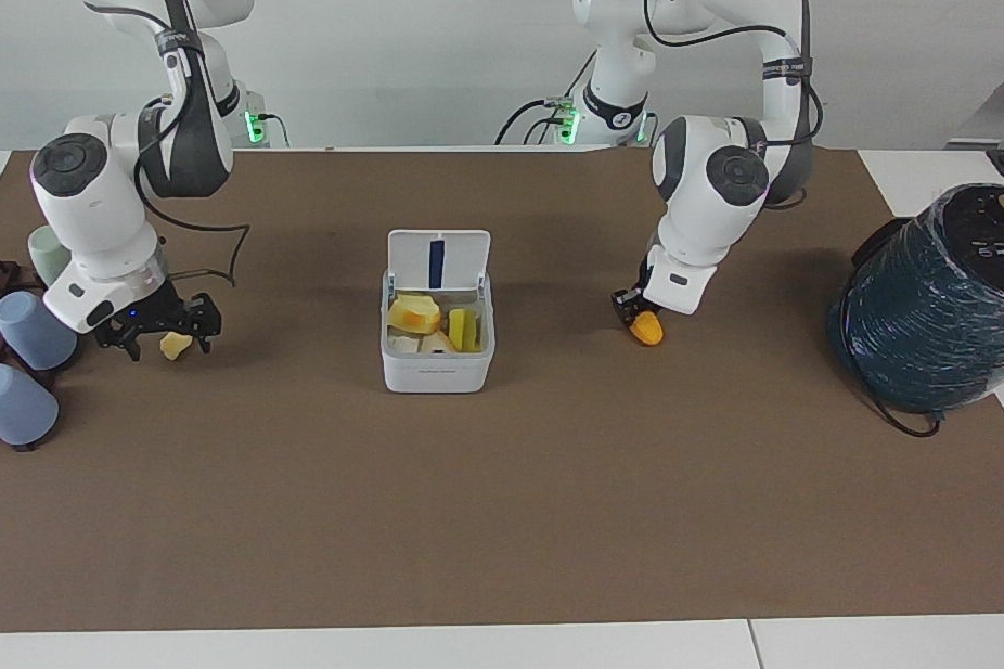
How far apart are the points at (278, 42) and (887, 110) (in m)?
1.840
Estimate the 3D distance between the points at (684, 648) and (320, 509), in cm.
46.3
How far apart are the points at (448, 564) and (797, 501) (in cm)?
47.0
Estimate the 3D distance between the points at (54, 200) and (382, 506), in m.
0.526
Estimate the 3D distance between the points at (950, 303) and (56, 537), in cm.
113.9
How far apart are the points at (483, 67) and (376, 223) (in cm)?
91.2
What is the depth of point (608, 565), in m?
0.823
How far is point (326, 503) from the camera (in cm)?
86.1
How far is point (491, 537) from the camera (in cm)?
84.0
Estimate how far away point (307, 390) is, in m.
0.955
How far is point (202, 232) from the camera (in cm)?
111.6
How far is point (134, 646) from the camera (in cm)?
76.5
